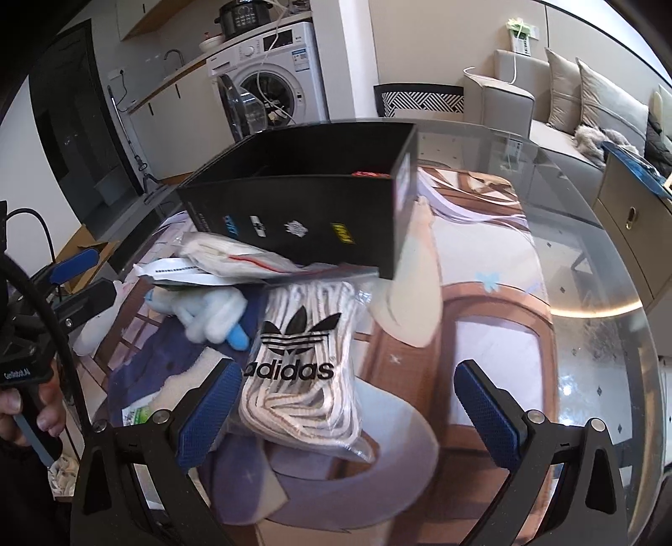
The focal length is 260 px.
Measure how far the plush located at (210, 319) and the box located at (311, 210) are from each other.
About 8.8cm.
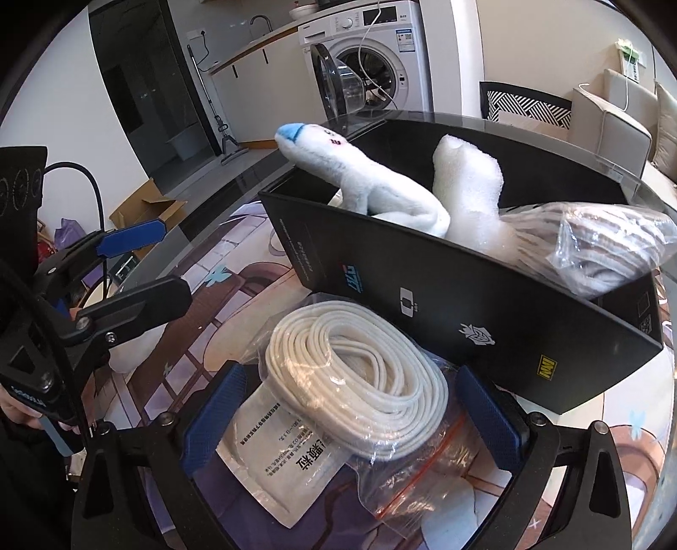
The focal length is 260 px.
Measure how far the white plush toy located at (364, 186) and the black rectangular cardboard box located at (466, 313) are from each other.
About 6.2cm.
